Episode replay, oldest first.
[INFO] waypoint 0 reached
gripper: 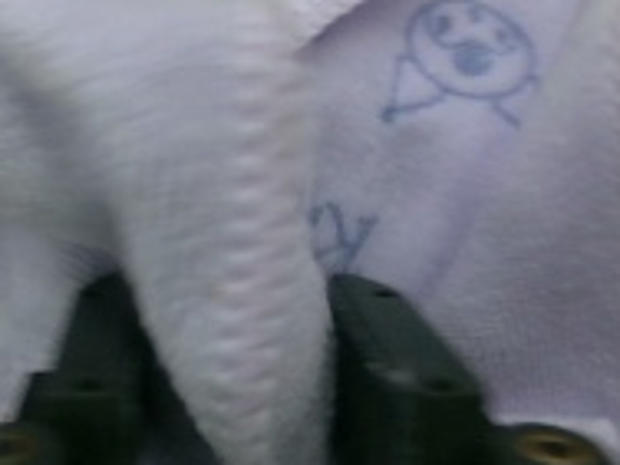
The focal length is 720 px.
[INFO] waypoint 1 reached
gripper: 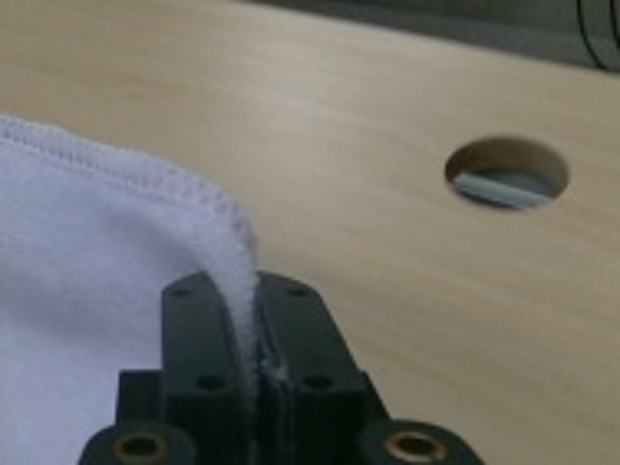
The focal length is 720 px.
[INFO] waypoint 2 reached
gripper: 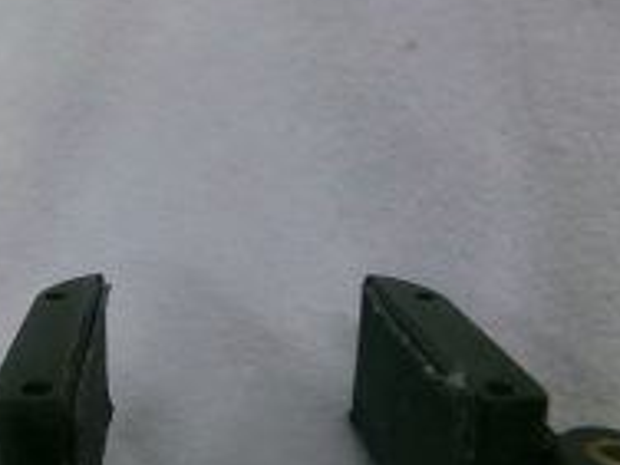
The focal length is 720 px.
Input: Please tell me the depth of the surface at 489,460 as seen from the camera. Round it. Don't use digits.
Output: three inches
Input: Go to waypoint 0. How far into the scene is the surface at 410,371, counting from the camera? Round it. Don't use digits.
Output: three inches
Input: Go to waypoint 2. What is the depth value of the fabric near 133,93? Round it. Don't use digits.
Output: seven inches
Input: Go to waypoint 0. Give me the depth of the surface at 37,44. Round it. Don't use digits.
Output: three inches
